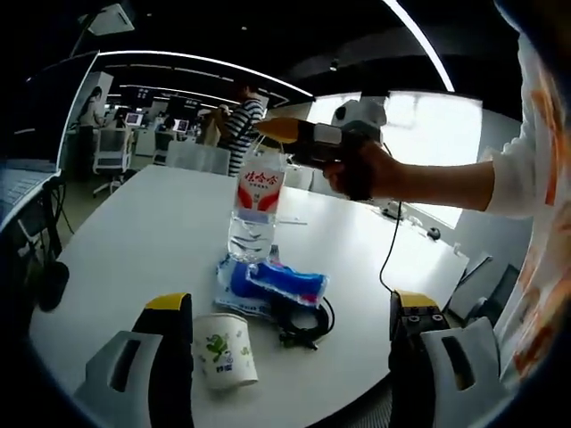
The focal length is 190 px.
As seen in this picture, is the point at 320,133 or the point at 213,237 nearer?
the point at 320,133

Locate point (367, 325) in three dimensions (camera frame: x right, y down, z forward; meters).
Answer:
(0.145, 0.219, 0.290)

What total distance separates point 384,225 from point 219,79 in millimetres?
5782

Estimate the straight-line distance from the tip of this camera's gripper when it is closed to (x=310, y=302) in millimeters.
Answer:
174

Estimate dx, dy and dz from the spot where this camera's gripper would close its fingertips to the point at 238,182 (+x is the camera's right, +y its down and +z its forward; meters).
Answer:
(-0.053, -0.082, 0.071)

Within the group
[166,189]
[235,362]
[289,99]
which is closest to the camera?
[235,362]

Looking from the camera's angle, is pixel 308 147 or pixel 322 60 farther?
pixel 322 60

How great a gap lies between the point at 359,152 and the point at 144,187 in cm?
72.7

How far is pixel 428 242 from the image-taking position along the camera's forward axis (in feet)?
3.710

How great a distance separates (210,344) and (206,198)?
59.9cm

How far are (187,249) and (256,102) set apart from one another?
4.275 ft

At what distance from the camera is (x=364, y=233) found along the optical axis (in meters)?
0.857

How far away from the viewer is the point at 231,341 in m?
0.153

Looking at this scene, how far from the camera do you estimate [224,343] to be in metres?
0.147

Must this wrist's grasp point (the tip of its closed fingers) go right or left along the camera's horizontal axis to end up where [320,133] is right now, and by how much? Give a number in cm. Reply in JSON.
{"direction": "right", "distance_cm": 3.5}

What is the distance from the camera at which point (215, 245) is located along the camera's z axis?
40.8cm

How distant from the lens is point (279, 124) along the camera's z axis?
7.32 inches

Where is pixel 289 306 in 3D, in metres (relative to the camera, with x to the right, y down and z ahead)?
(-0.002, 0.159, 0.288)

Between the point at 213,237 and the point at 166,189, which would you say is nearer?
the point at 213,237

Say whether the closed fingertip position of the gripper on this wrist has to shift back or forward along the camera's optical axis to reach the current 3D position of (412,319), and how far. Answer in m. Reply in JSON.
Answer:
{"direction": "back", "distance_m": 0.060}

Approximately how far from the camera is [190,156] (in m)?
1.045

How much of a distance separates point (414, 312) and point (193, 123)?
363.7 centimetres

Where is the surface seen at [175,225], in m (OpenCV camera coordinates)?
(-0.300, 0.036, 0.422)

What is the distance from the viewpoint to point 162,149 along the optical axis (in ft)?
7.149

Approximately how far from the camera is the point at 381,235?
898 millimetres

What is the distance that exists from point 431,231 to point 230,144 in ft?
6.133

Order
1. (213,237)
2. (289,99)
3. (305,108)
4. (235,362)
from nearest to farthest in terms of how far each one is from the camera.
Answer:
(235,362), (213,237), (305,108), (289,99)
